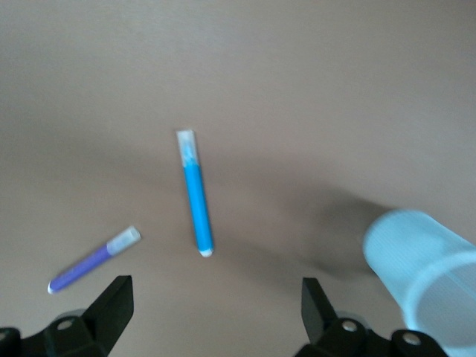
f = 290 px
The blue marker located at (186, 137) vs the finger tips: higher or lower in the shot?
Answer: The blue marker located at (186, 137) is higher in the shot.
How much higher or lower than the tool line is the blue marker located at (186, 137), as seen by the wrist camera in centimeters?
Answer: 8.7 cm up in the wrist view.
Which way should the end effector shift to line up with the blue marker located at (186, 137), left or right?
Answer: From what I can see, left.
